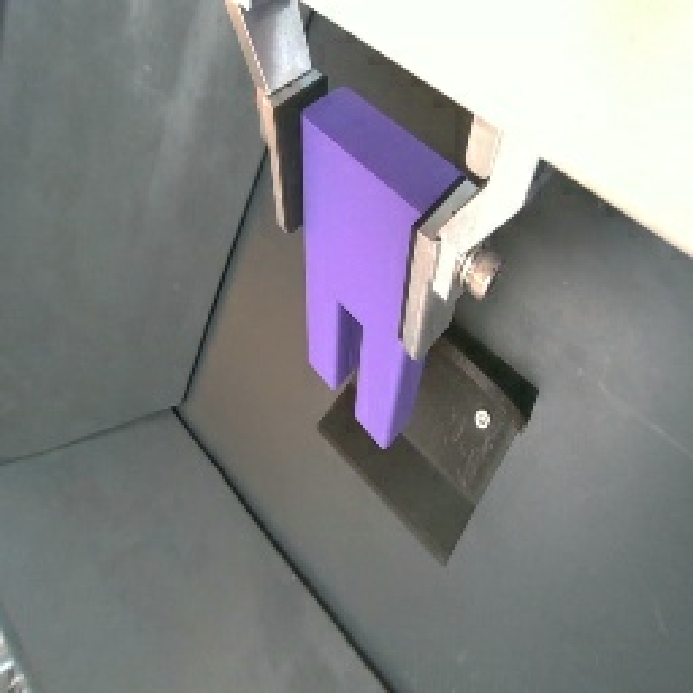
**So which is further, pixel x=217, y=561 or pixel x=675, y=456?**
pixel x=217, y=561

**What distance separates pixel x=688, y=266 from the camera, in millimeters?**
243 mm

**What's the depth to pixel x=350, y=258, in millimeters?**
146 mm

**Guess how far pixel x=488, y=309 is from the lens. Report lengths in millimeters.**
299 mm

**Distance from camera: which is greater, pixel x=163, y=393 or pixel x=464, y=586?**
pixel x=163, y=393

